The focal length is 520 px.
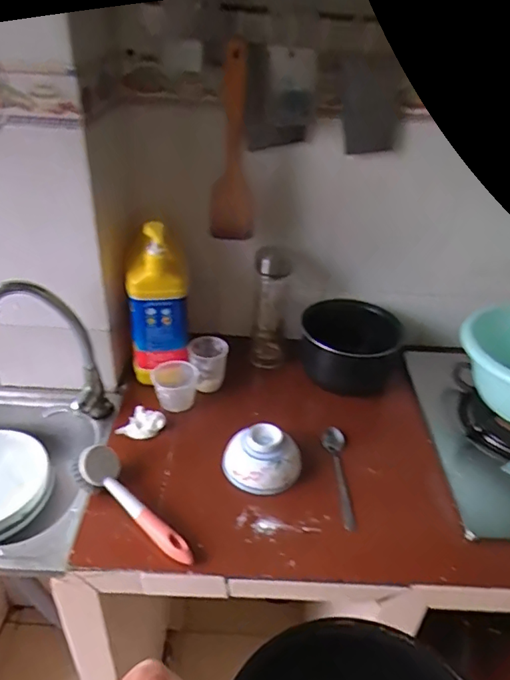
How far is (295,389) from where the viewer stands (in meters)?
0.93

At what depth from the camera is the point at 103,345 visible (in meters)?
0.84

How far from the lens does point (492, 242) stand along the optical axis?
36.35 inches

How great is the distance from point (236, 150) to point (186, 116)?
23.1 cm

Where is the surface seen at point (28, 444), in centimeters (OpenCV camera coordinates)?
(-37.7, 17.3, 86.7)

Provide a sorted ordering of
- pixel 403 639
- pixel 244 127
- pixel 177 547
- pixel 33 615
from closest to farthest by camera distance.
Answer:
1. pixel 403 639
2. pixel 177 547
3. pixel 244 127
4. pixel 33 615

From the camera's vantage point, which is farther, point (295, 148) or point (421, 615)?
point (295, 148)

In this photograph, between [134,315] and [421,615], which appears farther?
[134,315]

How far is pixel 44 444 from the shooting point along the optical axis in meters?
0.88

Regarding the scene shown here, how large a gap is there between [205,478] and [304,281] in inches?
14.46

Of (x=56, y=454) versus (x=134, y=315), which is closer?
(x=134, y=315)

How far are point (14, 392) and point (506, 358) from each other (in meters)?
0.81

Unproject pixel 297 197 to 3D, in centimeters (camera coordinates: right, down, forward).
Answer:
(6.9, -23.0, 84.3)

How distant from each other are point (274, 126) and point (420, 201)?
11.41 inches

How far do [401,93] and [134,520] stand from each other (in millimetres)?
702

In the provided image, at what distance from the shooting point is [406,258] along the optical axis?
3.069 feet

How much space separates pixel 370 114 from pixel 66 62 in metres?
0.43

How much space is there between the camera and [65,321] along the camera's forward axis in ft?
2.73

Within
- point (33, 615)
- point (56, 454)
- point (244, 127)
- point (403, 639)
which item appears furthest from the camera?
point (33, 615)

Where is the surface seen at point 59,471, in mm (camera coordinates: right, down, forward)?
(-336, 226, 896)

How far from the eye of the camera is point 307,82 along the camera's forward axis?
28.97 inches

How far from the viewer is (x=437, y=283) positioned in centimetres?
95.7

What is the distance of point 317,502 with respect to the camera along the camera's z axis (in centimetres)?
72.2
